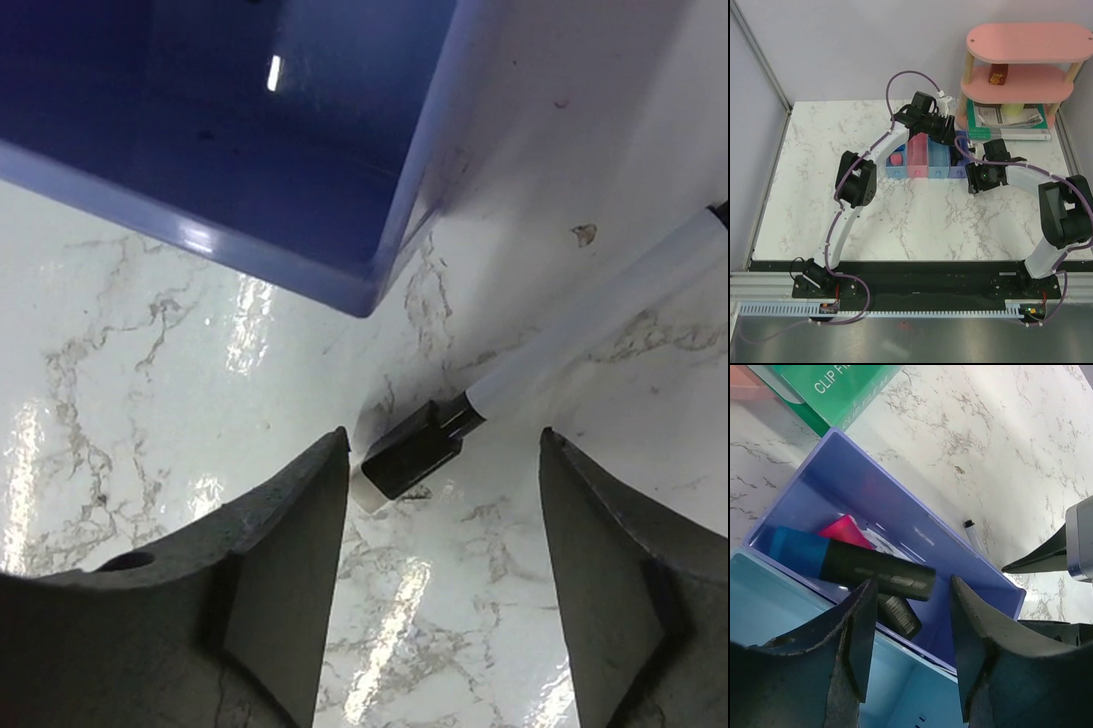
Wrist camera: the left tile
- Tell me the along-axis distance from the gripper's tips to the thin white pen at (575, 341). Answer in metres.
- 0.015 metres
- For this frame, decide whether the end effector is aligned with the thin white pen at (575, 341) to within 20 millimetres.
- no
